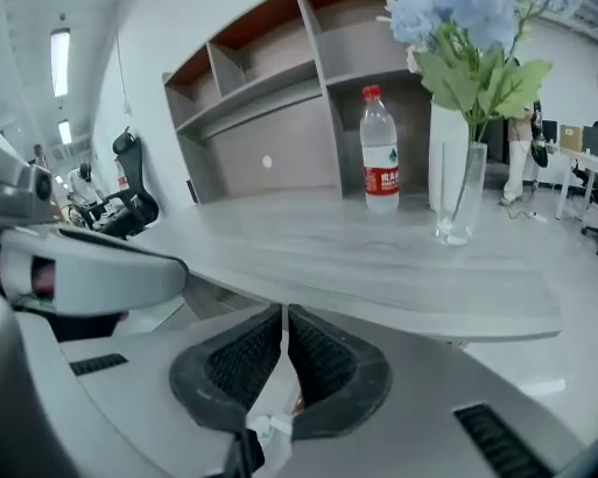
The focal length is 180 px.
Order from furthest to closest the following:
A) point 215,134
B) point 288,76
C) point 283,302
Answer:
point 215,134
point 288,76
point 283,302

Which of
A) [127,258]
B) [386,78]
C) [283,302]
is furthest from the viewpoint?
[386,78]

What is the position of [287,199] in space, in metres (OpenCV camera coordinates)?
(-0.033, -0.113, 0.499)

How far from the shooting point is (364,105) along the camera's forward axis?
38.3 cm

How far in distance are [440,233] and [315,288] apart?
0.196 meters

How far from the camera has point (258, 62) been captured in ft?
1.316

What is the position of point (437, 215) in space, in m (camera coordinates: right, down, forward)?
(0.250, -0.037, 0.274)

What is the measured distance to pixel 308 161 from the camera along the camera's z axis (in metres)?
0.544

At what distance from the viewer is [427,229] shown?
0.248 metres

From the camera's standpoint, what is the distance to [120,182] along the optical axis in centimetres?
81.3

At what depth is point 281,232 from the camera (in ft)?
1.087

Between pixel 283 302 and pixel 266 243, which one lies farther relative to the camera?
pixel 266 243

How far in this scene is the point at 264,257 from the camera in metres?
0.272

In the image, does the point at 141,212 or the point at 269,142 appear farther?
the point at 141,212

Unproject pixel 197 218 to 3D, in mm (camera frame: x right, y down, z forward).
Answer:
(-337, -63, 525)

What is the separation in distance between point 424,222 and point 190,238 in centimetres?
50.1

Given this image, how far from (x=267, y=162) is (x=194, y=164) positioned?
0.339m

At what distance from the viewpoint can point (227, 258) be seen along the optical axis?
0.286 metres

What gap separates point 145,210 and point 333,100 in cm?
149.7

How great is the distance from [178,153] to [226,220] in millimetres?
791

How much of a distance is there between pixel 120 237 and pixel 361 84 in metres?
1.709

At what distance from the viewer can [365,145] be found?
278mm

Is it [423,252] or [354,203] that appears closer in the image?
[423,252]
